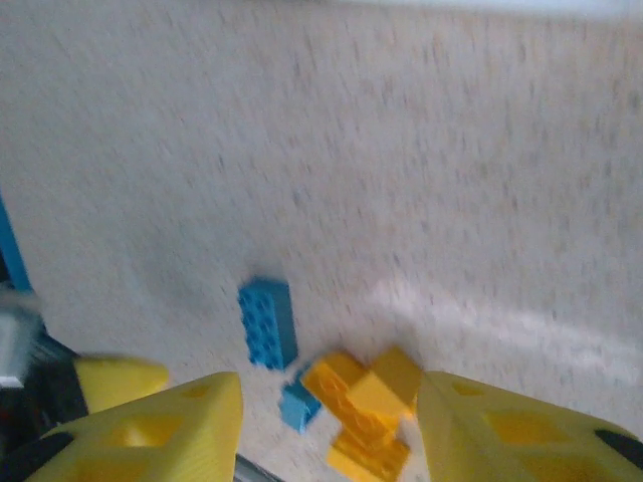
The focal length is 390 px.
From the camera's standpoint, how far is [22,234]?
49.9cm

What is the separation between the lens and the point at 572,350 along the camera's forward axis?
0.188 metres

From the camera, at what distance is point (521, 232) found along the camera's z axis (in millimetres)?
183

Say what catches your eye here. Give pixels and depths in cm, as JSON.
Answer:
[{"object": "orange bricks", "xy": [362, 402], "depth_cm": 23.2}, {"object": "long blue brick", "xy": [267, 321], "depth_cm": 26.8}]

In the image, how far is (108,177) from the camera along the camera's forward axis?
1.146 ft

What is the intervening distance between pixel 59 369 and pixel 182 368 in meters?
0.138

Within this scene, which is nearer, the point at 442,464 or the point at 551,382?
the point at 442,464

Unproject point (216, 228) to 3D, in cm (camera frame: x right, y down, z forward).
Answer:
(-8.0, -1.2, 29.5)

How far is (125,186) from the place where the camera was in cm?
34.0

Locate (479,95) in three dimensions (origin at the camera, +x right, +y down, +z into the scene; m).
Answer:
(0.069, -0.066, 0.172)

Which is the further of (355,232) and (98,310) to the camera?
(98,310)

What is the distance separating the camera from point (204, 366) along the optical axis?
37.2 cm

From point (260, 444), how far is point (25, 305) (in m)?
0.245

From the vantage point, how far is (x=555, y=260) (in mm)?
179

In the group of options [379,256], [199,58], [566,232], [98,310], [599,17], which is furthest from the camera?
[98,310]

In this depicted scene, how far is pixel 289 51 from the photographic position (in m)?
0.213

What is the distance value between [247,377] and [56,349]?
414 millimetres

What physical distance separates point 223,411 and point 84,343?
0.534m
